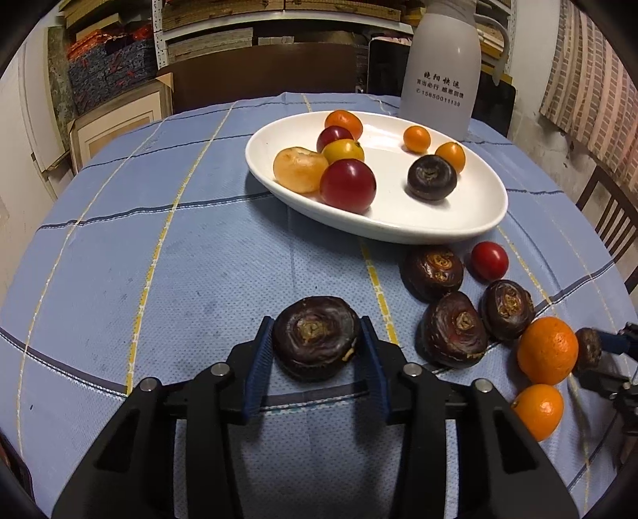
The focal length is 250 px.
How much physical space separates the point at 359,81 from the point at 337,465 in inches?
49.35

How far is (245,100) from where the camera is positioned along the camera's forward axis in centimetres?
43.7

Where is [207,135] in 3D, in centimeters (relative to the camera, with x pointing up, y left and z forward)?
(19.5, 16.5, 31.4)

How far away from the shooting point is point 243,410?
6.4 cm

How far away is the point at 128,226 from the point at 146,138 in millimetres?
294

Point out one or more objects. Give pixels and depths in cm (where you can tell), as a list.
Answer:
- wooden chair (596, 178)
- white thermos jug (439, 64)
- red cherry tomato (489, 260): 14.1 cm
- dark water chestnut (315, 337)
- white oval plate (459, 224)

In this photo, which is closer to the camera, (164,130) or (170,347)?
(170,347)

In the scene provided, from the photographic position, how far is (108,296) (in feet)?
0.44

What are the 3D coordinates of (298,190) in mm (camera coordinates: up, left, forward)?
(54, 12, 178)

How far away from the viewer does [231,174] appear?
0.23m

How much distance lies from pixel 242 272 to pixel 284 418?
0.303ft

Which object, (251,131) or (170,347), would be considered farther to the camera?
(251,131)

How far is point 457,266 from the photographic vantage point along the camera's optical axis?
0.14m

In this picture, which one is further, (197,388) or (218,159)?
(218,159)

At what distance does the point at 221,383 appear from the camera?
0.07 meters

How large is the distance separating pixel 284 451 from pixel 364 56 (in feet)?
4.16

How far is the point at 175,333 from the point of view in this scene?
0.12 m

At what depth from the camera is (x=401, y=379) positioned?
0.07 m
